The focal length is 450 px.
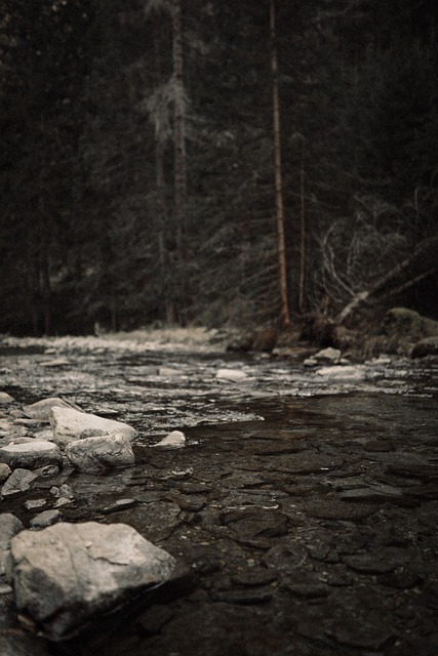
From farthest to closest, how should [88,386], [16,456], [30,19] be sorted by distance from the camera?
[30,19]
[88,386]
[16,456]

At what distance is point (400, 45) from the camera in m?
14.5

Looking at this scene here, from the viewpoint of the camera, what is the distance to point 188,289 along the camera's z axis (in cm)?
1892

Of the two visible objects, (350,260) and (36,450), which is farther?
(350,260)

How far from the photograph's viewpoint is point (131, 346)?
14.6 metres

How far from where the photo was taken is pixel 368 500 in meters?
2.42

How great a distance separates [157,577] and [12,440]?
83.6 inches

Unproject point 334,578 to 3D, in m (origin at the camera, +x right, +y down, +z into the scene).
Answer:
(0.44, 0.96, 1.73)

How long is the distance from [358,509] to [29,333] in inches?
991

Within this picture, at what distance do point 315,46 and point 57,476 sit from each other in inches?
708

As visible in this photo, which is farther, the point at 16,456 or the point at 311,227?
the point at 311,227

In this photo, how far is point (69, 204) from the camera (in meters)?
24.2

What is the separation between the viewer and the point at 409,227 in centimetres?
1104

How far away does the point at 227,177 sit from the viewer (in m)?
16.7

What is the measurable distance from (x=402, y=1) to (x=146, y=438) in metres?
21.1

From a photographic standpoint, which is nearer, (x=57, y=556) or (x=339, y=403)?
(x=57, y=556)

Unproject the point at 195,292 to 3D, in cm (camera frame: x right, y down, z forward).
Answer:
(-98, -147, 1881)

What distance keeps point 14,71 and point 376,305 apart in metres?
24.5

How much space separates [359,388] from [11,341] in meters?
16.1

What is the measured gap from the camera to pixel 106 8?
74.7ft

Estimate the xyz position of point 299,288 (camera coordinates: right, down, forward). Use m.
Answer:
(2.37, -1.17, 13.40)

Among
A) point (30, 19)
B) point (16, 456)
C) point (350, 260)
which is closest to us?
point (16, 456)

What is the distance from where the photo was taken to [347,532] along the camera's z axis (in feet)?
6.84
